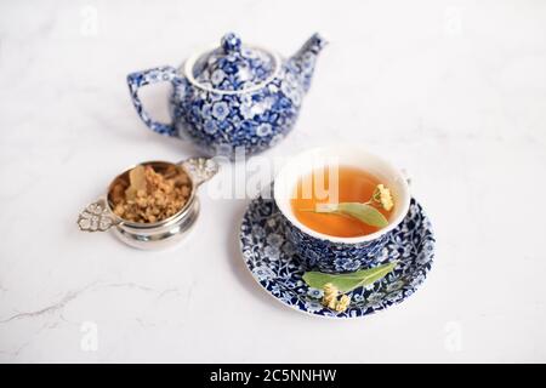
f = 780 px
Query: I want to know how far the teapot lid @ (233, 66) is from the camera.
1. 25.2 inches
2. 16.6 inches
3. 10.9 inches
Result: 1
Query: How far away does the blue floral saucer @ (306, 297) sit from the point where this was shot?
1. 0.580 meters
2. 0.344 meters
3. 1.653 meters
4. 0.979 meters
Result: 1
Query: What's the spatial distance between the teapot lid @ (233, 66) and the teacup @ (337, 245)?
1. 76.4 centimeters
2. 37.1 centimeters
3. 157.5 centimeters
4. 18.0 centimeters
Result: 4
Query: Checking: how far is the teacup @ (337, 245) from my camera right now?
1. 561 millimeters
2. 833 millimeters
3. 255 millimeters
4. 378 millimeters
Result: 1
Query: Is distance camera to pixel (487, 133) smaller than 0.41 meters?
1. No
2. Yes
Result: 1
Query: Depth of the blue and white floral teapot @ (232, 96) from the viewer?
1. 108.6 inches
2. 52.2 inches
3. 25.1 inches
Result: 3
